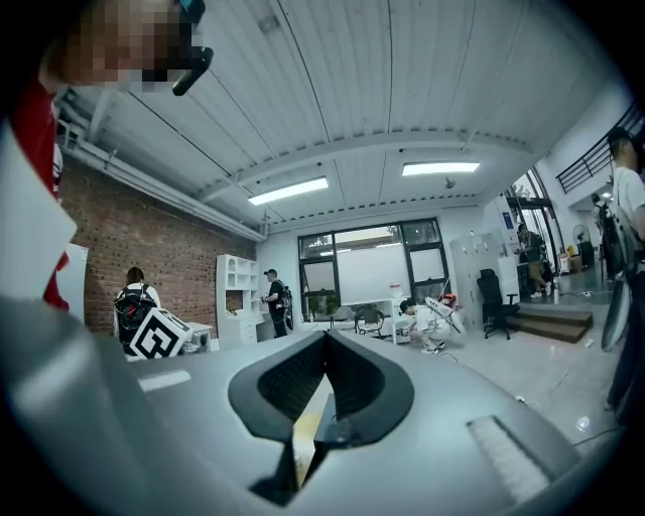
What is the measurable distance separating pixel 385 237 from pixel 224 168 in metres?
3.349

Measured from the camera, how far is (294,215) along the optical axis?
3422 mm

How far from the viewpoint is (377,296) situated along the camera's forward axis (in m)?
3.219

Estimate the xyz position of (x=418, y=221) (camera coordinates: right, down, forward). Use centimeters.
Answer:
(220.0, -80.4, 317.7)

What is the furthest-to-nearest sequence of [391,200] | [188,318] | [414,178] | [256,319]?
[391,200]
[256,319]
[414,178]
[188,318]

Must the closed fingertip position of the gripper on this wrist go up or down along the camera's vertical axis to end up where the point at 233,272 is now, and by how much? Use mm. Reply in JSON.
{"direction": "down", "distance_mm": 265}

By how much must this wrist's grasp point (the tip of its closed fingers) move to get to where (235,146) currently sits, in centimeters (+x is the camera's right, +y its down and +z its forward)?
(-105.2, -135.3, 132.5)

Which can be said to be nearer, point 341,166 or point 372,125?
point 372,125

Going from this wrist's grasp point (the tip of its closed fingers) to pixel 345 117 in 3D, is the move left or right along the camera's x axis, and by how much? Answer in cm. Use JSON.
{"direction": "right", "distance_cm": 22.3}

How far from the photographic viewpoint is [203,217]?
217.5 cm

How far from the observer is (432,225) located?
10.163 ft

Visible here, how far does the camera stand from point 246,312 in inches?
109.87

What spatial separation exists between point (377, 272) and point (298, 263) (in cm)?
186.0

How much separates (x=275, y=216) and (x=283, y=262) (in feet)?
3.723

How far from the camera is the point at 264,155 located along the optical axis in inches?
65.67

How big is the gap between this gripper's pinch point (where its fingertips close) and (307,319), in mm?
3679

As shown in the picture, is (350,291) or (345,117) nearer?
(345,117)

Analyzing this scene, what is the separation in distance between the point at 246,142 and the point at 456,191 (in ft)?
12.703

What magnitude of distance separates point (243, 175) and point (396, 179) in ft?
7.882

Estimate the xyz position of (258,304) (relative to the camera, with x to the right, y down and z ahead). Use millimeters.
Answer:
(-1500, 1124, 3227)

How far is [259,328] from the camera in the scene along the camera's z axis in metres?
3.051

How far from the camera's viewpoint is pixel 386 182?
2.389 metres

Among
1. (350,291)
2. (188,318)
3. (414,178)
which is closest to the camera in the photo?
(188,318)

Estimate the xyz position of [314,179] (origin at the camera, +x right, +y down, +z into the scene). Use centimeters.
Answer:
(-11.5, -93.3, 175.8)

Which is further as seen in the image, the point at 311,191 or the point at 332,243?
the point at 332,243

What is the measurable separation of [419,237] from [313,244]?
8.271ft

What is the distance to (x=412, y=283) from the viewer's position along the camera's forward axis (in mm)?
3031
